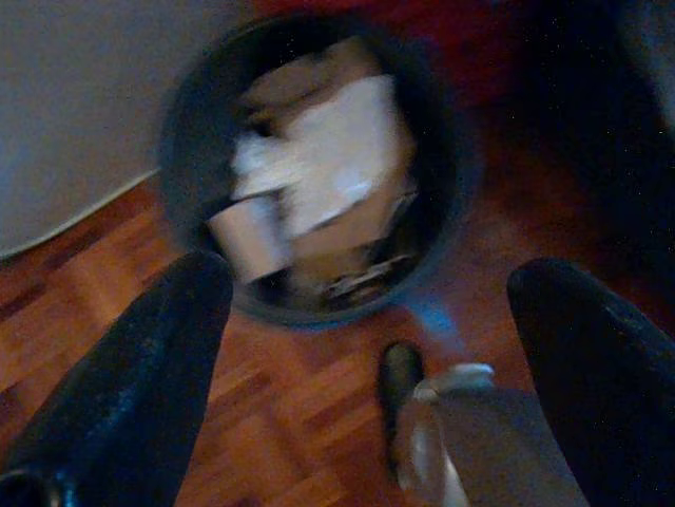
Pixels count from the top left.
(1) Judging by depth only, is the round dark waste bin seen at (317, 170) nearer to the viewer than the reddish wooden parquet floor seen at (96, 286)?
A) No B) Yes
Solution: B
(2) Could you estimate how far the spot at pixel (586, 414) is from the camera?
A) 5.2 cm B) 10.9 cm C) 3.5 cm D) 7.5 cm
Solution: D
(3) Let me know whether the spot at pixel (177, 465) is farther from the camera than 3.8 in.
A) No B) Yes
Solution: A
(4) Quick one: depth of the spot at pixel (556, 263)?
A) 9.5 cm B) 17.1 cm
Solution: A
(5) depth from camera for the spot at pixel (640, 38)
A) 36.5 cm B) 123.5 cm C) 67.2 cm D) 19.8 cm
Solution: A
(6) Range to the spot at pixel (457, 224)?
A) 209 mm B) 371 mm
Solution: B
